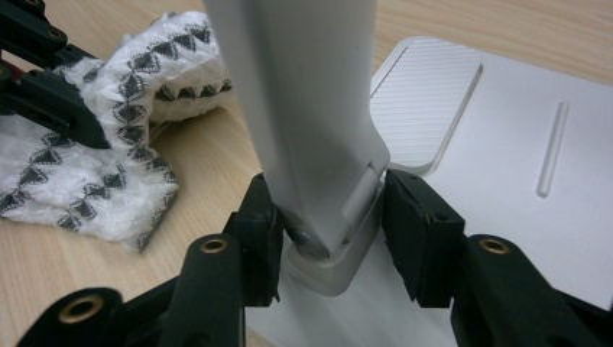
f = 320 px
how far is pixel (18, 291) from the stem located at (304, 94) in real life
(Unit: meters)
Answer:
I get 0.150 m.
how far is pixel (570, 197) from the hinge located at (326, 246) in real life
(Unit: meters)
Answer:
I get 0.101 m.
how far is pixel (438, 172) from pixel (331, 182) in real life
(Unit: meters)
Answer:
I get 0.072 m.
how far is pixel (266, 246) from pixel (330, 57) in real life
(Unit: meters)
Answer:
I get 0.041 m.
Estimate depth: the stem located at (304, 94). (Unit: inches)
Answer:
It's about 1.9 in away.
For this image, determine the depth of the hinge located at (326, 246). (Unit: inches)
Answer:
2.8 in, roughly.
